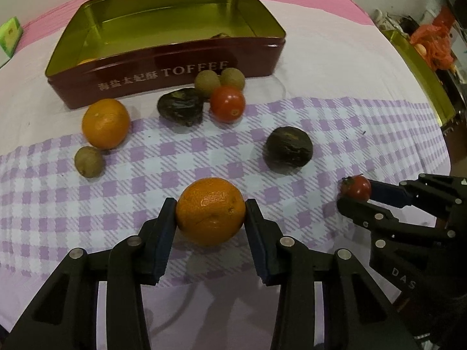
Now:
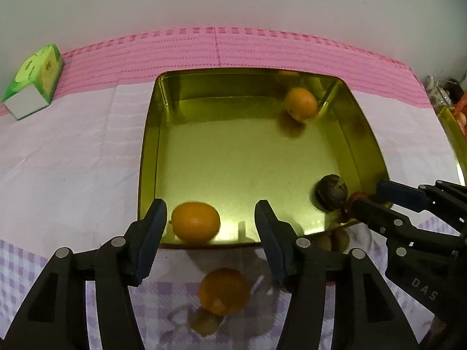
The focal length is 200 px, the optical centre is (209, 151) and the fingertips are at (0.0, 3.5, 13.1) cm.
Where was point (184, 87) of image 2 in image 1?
[107, 9]
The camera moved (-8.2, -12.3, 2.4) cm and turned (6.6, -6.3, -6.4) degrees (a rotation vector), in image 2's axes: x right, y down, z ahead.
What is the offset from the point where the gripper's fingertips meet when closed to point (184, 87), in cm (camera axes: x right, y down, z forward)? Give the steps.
In image 1: (107, 9)
Lens distortion: too large to triangulate
Depth by eye ~ 22.5 cm
Right of the camera ~ -2.9 cm
Down from the camera ~ -7.6 cm
From the fingertips = (right, down, depth) - fingertips = (-2.9, -7.6, 22.5) - (0.0, 3.5, 13.1) = (-2.9, -11.1, 9.4) cm
If I closed now, would that point be between the fingertips? no
